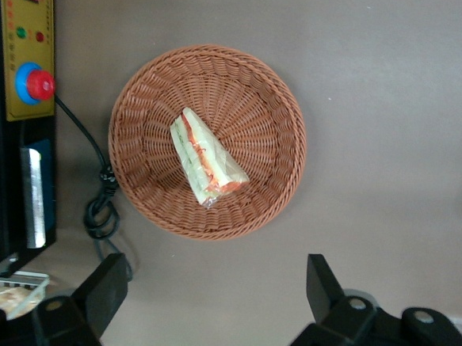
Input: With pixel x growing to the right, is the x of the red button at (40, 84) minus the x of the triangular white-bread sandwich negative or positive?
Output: Negative.
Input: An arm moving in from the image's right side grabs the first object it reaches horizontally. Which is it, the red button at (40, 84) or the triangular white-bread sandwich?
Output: The triangular white-bread sandwich.
